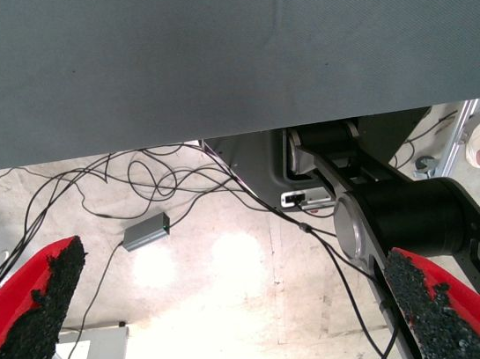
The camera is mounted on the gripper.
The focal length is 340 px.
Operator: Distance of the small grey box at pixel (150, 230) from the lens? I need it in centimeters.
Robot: I'd say 138.7 centimeters.
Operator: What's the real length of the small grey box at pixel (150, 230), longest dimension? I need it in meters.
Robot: 0.216 meters, roughly.
